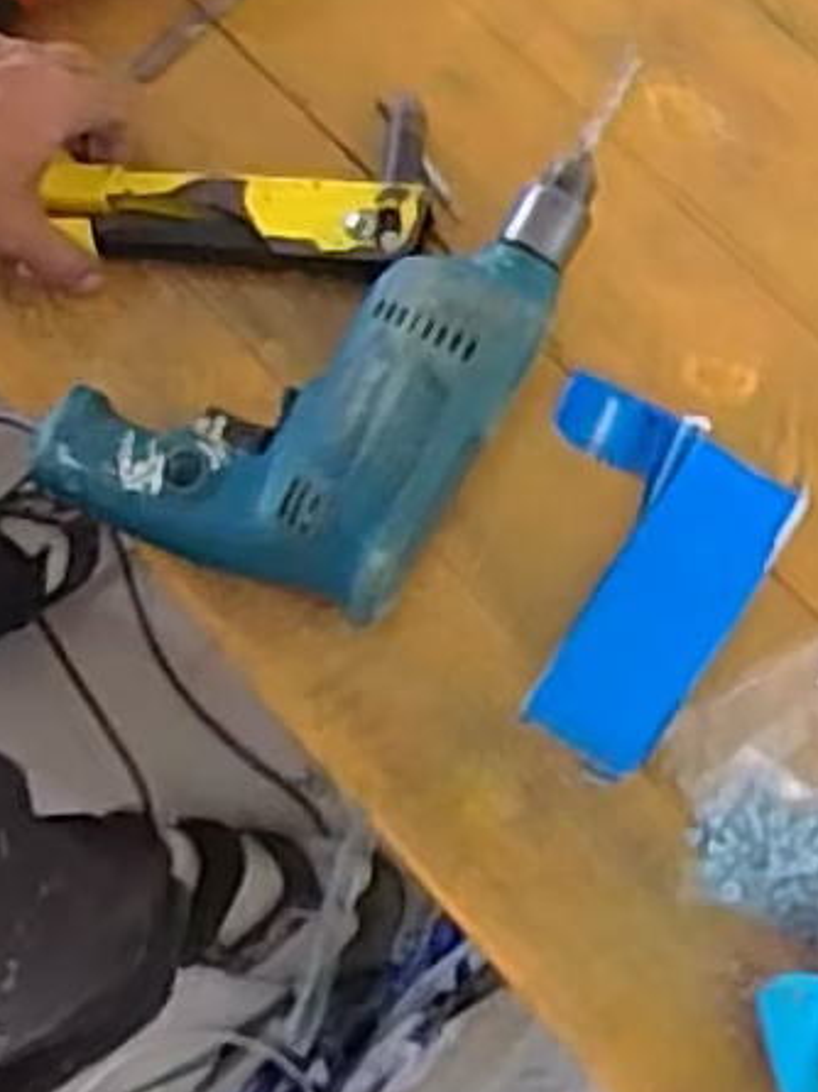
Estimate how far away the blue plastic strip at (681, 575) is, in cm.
64.7
